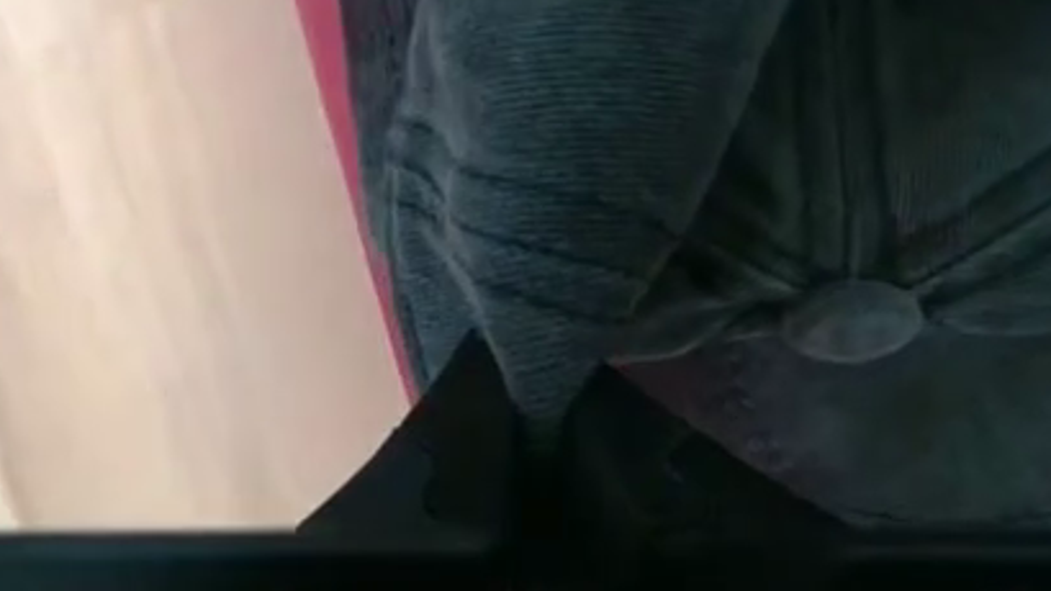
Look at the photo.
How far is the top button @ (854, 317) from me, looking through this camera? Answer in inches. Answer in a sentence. Measured from the camera, the top button @ (854, 317) is 5.3 inches away.
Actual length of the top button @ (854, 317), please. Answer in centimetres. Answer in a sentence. The longest side of the top button @ (854, 317) is approximately 2.4 centimetres.
